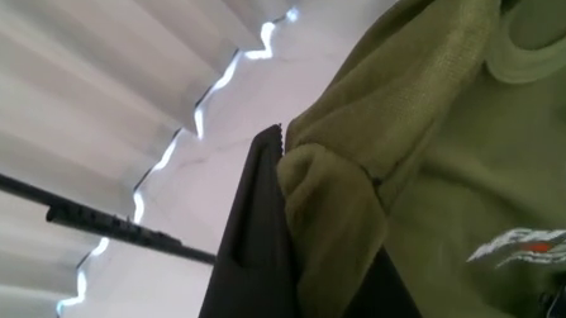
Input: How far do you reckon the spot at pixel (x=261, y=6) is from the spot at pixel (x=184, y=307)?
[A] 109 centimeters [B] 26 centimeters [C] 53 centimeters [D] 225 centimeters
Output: [A] 109 centimeters
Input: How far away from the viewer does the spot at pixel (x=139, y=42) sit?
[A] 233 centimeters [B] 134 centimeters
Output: [B] 134 centimeters
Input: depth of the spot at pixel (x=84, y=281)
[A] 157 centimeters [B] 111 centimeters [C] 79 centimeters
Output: [A] 157 centimeters
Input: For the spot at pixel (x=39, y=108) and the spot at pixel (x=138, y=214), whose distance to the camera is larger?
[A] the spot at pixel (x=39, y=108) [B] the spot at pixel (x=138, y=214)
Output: [B] the spot at pixel (x=138, y=214)
